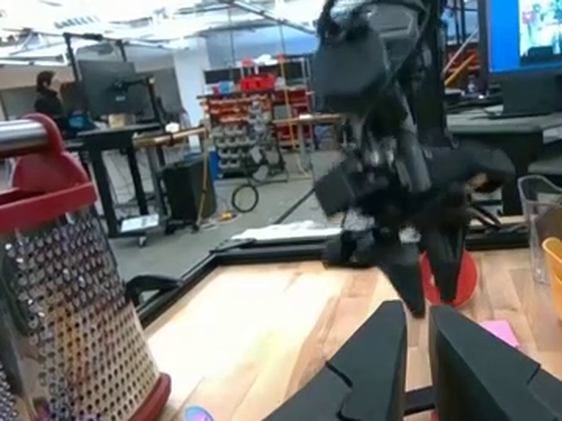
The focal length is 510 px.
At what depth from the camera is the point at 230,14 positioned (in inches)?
208.60

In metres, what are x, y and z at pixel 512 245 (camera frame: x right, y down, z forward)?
(0.356, 0.053, 0.730)

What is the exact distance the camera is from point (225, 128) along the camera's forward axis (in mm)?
5061

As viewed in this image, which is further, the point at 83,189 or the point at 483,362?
the point at 83,189

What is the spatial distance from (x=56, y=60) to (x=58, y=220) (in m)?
5.681

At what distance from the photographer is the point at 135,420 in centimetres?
43.0

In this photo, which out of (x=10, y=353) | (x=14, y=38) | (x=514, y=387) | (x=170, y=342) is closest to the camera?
(x=514, y=387)

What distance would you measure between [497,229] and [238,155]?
442.9 cm

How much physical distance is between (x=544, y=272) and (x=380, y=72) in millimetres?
367

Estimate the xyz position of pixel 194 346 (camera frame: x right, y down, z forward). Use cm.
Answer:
(-10.0, 16.3, 61.9)

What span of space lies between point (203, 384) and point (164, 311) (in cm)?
23.0

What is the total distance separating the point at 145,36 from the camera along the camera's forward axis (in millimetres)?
5385

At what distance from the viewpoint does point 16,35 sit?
5.434 meters

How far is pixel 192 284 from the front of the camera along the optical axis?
825 mm

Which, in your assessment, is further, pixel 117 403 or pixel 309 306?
pixel 309 306

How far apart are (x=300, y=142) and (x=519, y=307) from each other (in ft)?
15.223

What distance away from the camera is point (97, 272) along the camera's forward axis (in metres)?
0.424

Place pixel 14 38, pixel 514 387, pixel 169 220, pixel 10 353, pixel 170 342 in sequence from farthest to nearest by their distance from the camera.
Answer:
pixel 14 38 → pixel 169 220 → pixel 170 342 → pixel 10 353 → pixel 514 387

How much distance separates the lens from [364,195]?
38.7cm

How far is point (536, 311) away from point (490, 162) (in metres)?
0.255

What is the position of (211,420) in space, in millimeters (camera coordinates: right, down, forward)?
(-60, 186, 456)

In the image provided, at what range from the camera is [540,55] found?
0.904 metres

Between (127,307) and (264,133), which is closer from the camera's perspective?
(127,307)
